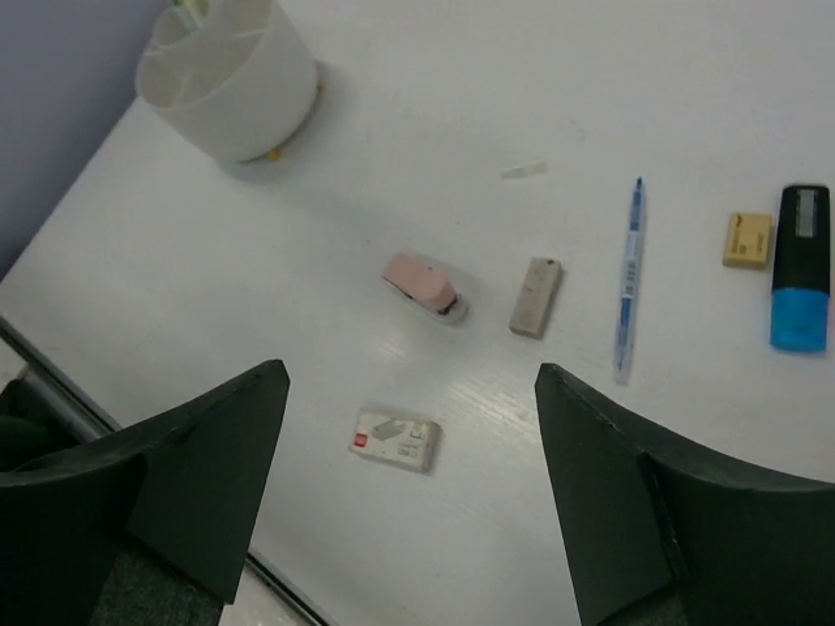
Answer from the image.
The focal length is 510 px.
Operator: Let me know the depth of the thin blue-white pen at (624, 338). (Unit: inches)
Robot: 12.6 inches
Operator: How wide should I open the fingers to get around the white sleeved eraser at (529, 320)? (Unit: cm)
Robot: 2.2 centimetres
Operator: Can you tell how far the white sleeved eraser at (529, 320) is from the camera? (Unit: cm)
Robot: 33.7 centimetres
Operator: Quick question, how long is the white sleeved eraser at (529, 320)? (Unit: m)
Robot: 0.055 metres
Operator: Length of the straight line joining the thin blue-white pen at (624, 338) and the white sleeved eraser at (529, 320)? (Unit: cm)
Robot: 6.0 centimetres
